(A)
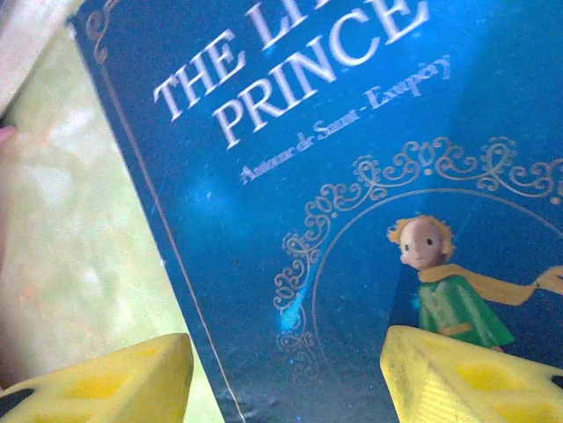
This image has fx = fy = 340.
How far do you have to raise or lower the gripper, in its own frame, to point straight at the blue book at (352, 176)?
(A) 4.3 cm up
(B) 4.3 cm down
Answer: (A)
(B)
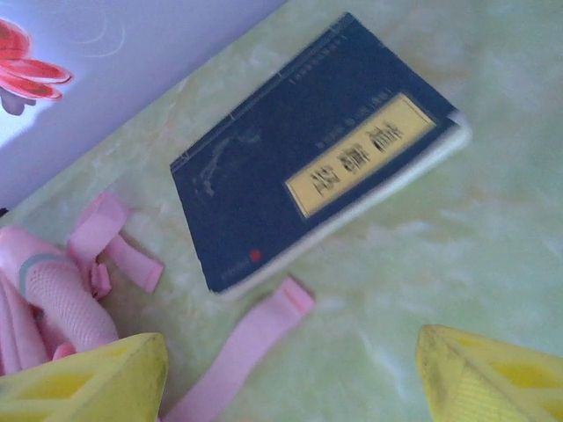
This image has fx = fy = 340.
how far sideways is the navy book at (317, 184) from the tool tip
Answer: 1.9 cm right.
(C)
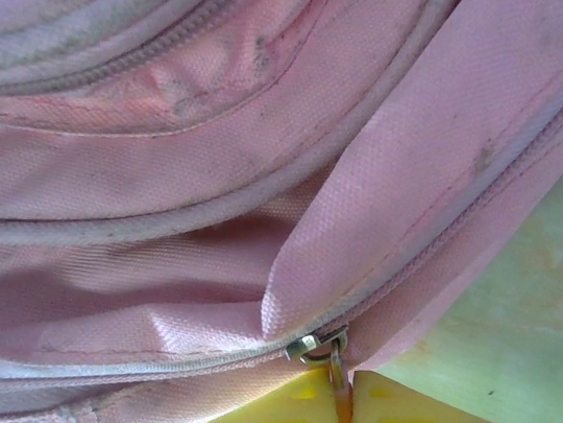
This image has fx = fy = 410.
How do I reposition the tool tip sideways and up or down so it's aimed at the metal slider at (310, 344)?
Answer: 0.8 cm left, 0.9 cm up.
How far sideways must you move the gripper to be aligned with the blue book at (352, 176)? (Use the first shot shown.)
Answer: 1.6 cm right.
